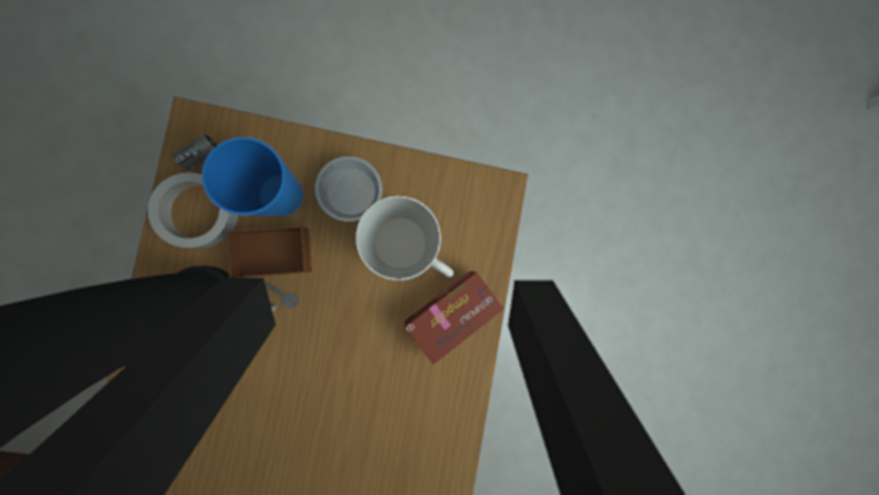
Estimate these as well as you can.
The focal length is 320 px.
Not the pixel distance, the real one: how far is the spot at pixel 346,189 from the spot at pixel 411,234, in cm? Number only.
11.4

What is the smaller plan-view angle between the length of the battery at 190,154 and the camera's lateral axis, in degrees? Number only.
37

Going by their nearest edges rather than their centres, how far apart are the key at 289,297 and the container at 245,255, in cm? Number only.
1.0

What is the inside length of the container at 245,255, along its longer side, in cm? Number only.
9.2

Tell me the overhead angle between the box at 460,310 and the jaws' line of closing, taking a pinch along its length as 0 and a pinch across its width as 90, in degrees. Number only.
37

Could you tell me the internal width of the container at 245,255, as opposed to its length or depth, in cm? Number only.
5.9

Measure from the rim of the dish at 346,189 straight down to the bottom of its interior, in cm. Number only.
1.8

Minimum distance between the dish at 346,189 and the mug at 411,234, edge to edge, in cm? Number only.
1.7

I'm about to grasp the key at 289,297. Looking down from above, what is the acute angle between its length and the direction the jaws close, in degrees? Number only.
37

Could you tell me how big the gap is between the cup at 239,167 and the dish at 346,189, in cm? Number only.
2.0

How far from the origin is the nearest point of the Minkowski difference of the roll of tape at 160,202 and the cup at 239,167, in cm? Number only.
2.8

